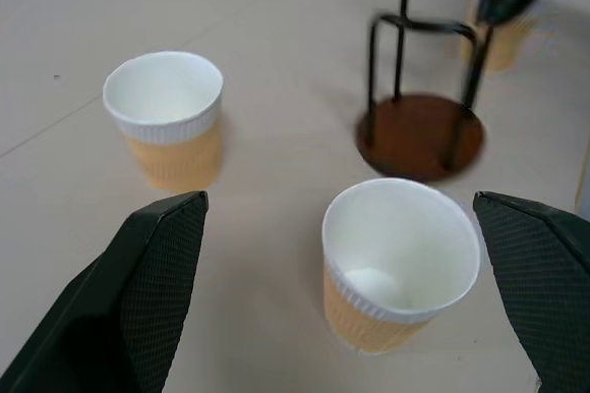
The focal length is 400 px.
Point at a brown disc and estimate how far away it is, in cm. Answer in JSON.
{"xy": [416, 126], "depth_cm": 34.5}
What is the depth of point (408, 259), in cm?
23.5
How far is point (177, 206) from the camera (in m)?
0.085
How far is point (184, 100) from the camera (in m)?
0.293
